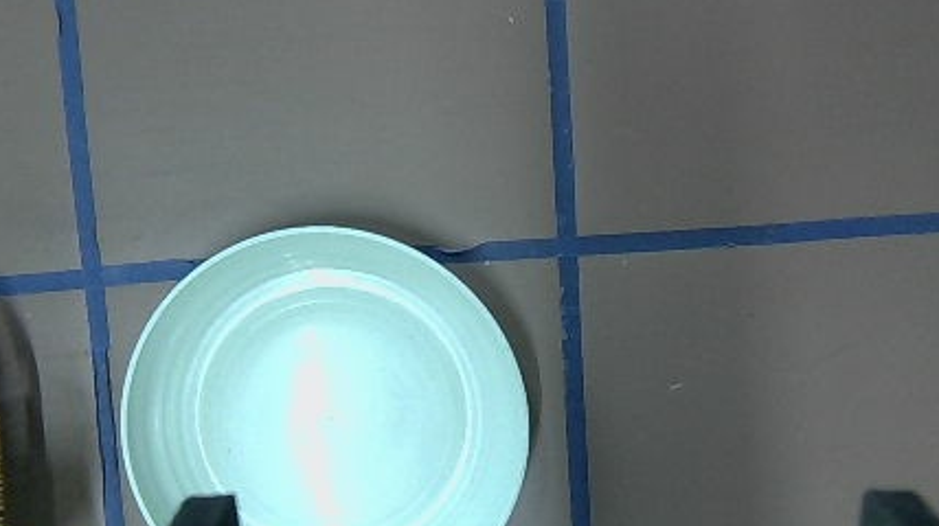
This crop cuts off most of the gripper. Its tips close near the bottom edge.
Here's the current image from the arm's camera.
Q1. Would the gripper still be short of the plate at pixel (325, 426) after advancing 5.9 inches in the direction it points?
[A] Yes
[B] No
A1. A

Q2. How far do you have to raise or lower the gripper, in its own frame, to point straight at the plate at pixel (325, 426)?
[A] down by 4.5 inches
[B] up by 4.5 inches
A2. A

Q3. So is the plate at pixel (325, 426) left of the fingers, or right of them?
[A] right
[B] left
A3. B

